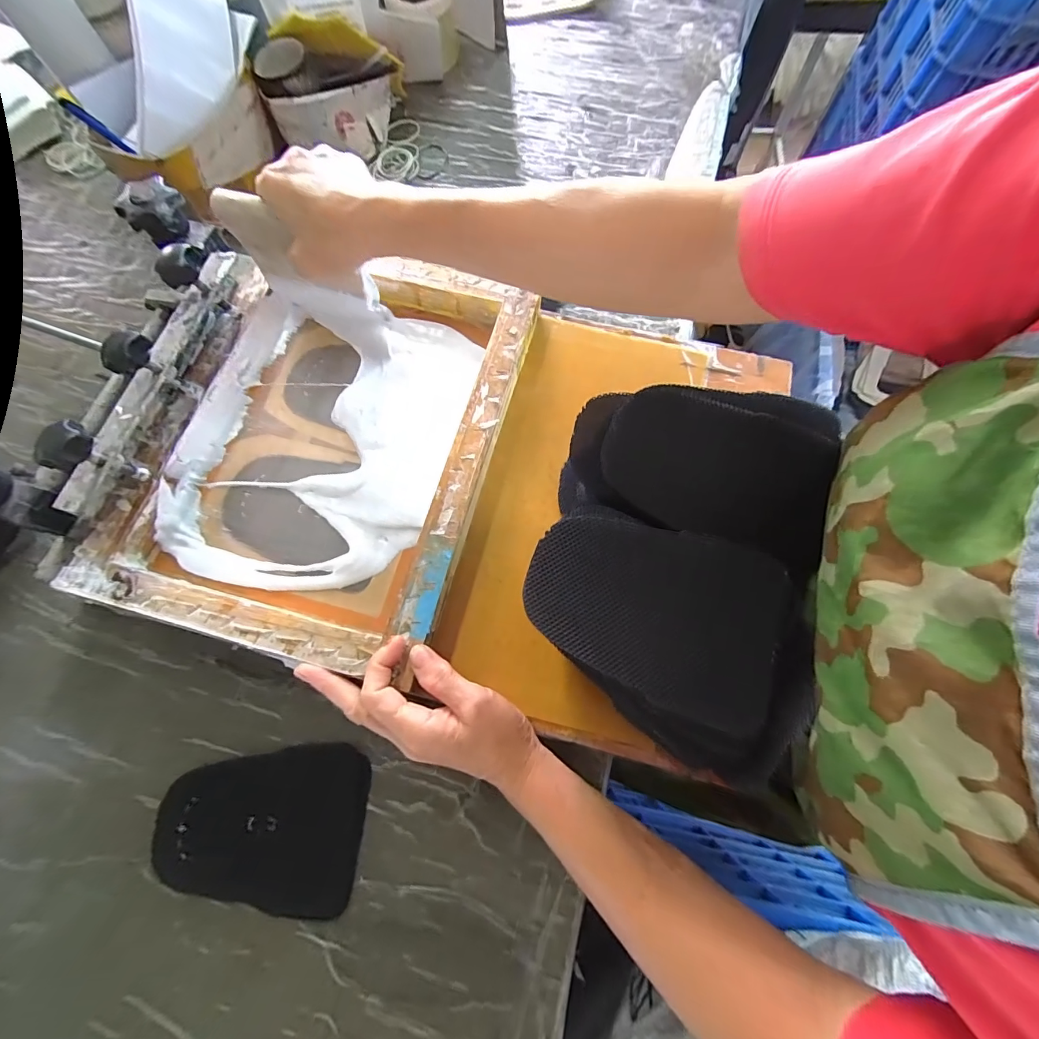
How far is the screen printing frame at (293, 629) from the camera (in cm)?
37.0
